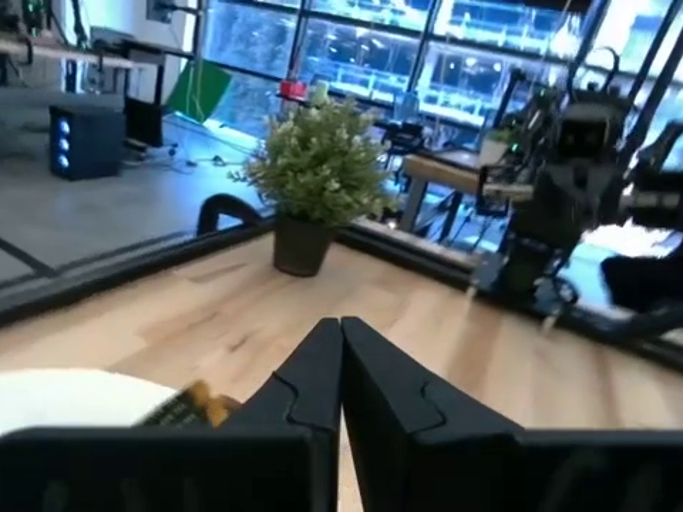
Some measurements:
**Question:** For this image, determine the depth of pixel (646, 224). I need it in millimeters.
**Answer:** Looks like 480mm.

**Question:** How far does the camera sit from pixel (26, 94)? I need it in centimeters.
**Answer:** About 286.9cm.

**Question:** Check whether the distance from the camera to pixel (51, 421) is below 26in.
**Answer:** Yes.

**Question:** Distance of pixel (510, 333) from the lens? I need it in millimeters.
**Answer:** 595mm from the camera.

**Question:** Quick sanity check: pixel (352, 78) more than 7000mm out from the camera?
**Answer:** No.

